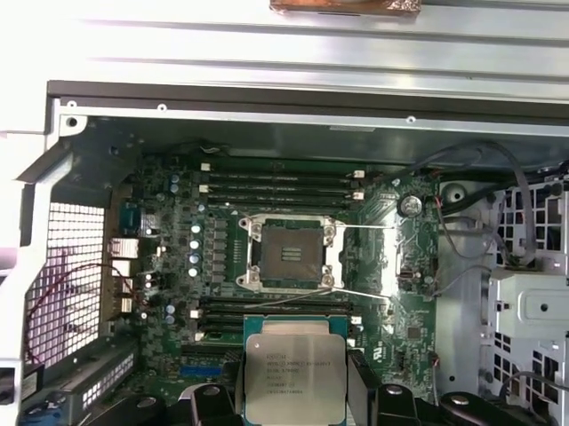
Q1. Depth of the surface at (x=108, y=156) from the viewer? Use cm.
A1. Its depth is about 25.0 centimetres.

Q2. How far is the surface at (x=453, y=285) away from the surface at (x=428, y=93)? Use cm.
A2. I'd say 20.2 centimetres.

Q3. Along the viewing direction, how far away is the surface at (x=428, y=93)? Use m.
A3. The surface at (x=428, y=93) sits about 0.367 metres away.

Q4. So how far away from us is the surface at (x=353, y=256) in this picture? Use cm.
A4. Estimated at 34.1 centimetres.

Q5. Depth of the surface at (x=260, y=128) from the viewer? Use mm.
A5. 236 millimetres from the camera.

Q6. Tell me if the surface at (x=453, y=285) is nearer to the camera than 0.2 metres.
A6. no

